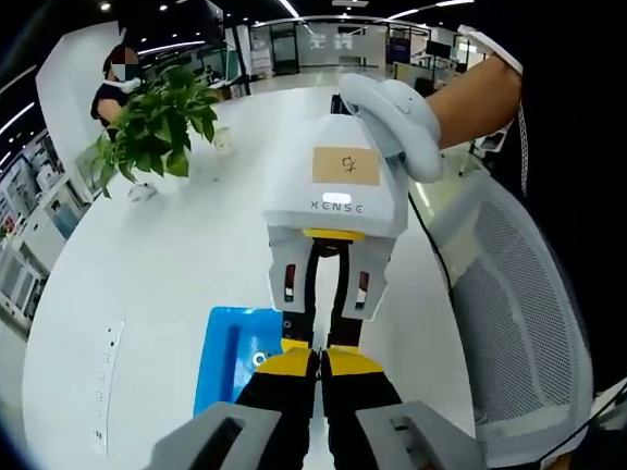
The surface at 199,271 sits 14.8 in from the camera.
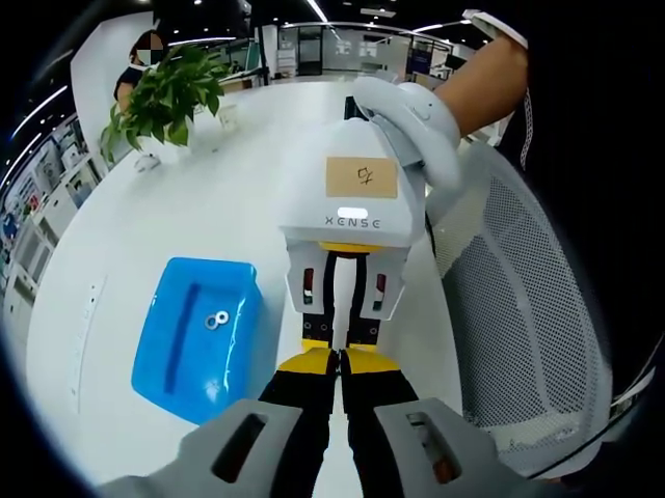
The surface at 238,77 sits 43.7 in from the camera.
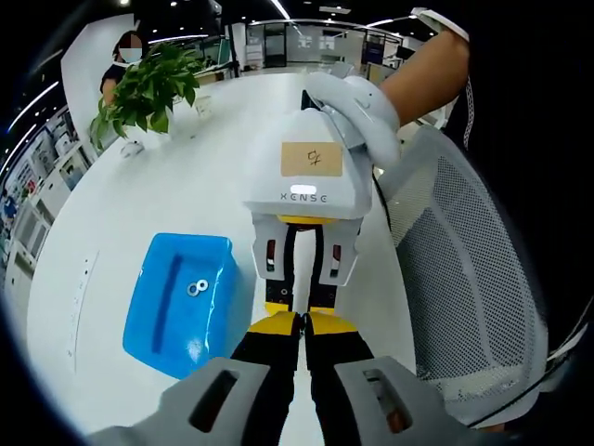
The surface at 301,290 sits 9.1 in from the camera.
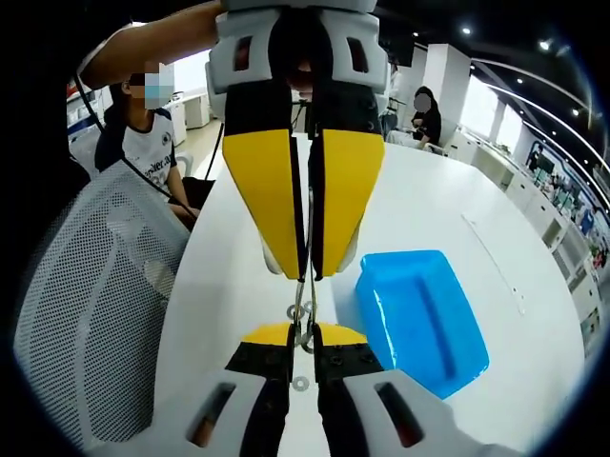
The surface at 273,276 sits 9.4 in from the camera.
